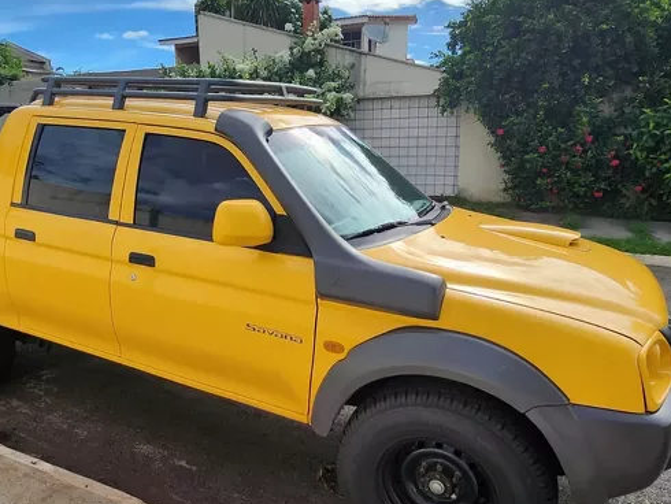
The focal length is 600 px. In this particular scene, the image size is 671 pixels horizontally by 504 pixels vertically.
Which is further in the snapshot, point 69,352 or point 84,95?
point 69,352

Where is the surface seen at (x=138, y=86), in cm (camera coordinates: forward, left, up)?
(358, 119, 100)

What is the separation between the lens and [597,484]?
7.23 feet

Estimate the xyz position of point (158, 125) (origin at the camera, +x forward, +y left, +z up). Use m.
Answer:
(3.00, 0.90, 0.64)

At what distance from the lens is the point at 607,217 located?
33.0 feet

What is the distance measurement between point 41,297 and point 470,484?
8.01ft

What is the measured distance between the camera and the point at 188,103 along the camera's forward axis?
10.7ft

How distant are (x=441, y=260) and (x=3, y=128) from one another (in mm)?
2717

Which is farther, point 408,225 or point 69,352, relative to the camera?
point 69,352

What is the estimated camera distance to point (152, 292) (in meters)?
2.88

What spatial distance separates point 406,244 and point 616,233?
298 inches

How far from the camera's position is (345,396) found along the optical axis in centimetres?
250

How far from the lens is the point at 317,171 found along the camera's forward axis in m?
2.92

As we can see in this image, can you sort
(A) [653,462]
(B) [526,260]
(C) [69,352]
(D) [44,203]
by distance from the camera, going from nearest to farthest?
1. (A) [653,462]
2. (B) [526,260]
3. (D) [44,203]
4. (C) [69,352]

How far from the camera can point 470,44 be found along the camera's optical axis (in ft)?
34.5

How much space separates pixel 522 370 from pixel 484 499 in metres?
0.61

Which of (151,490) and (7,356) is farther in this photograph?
(7,356)

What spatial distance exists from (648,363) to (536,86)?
859cm

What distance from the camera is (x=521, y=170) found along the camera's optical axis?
1033cm

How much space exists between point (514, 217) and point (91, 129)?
8015mm

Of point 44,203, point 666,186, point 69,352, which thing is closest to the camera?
point 44,203

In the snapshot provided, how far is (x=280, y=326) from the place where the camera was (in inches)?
103

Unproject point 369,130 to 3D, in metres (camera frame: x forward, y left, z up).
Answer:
(11.96, -0.63, 2.36)
